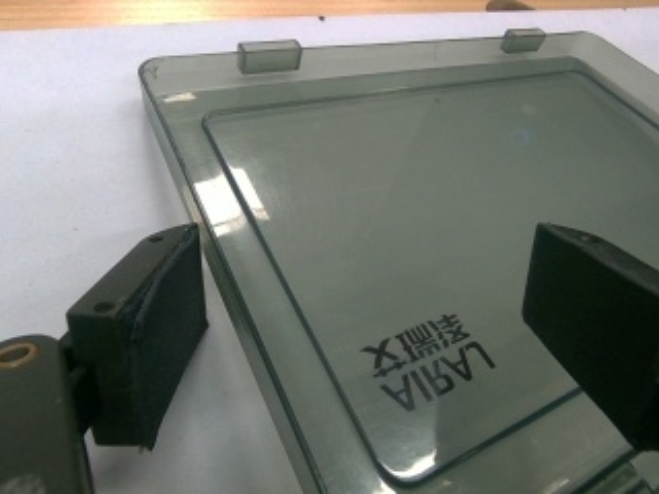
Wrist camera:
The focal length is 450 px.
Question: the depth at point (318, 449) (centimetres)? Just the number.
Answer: 8.5

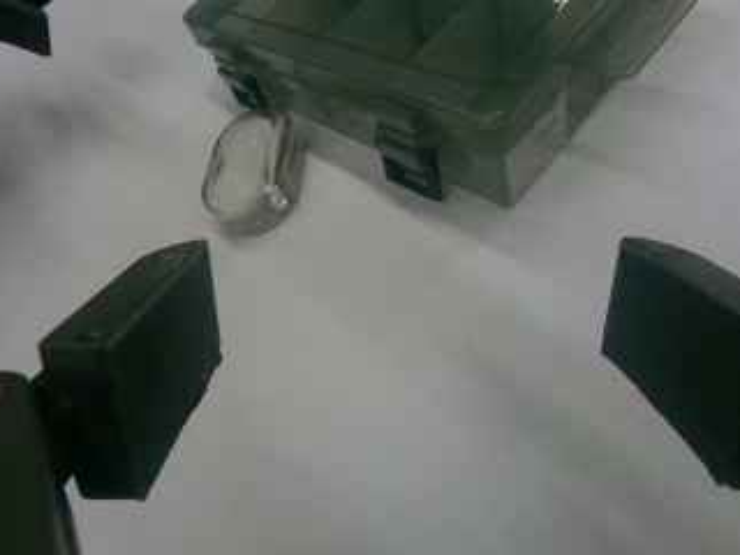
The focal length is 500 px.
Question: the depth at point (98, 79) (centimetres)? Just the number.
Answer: 36.4

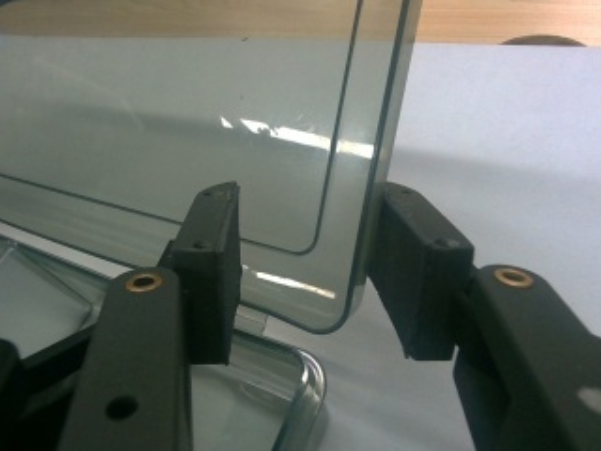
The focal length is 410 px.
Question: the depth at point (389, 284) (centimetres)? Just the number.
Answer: 9.3

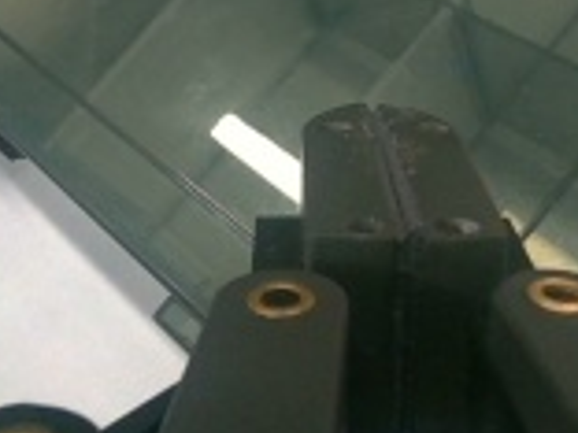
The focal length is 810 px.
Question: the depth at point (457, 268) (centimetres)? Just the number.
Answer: 8.0

